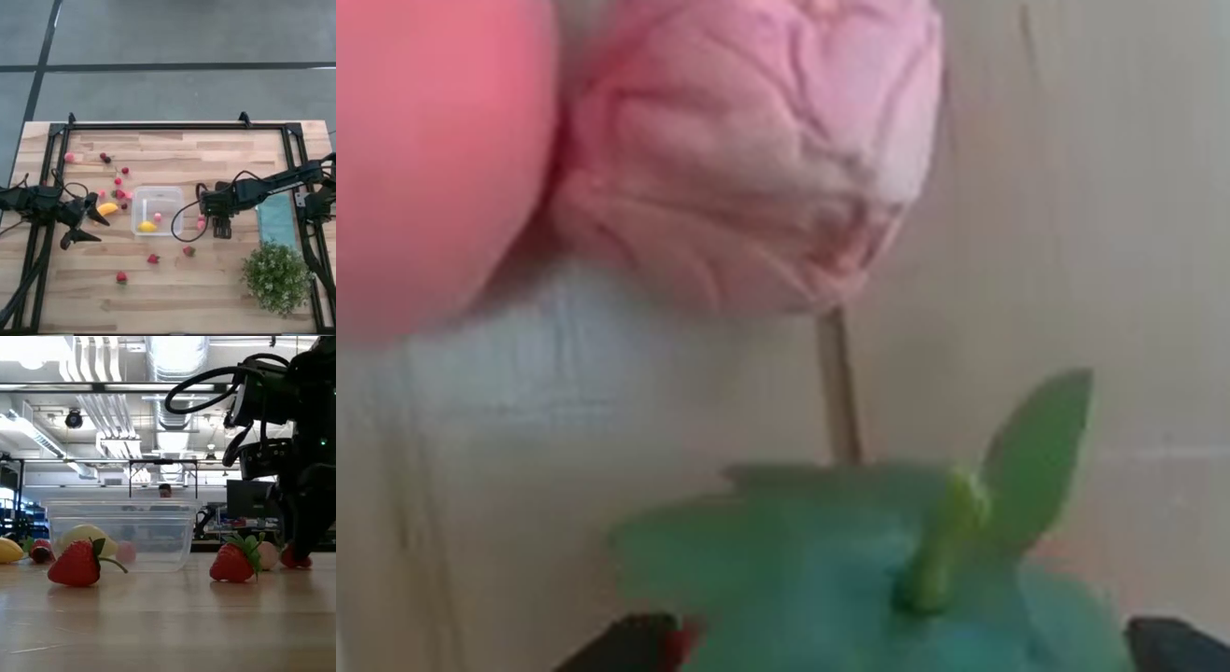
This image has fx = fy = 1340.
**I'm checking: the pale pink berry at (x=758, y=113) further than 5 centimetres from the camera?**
yes

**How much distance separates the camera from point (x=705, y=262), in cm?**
10 centimetres

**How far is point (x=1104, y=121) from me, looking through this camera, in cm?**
11 centimetres

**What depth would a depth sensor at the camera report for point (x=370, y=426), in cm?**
11 centimetres

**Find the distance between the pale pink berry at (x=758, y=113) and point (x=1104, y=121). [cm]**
4 centimetres

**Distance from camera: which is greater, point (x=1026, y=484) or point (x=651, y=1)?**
point (x=1026, y=484)

